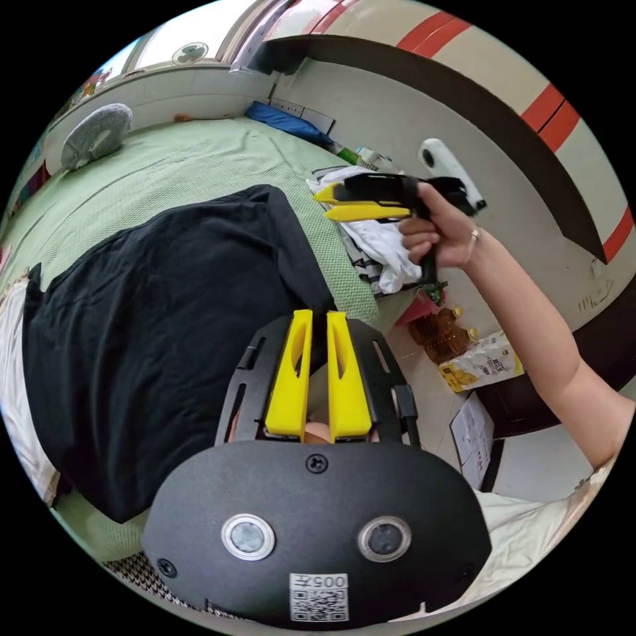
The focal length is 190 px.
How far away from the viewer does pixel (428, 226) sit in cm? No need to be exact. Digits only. 20
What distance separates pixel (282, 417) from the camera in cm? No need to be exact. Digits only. 7
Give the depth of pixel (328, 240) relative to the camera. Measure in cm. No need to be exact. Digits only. 44
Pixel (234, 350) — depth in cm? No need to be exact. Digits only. 26
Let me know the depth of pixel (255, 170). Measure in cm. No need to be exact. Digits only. 47
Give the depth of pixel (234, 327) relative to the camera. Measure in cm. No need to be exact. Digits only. 27
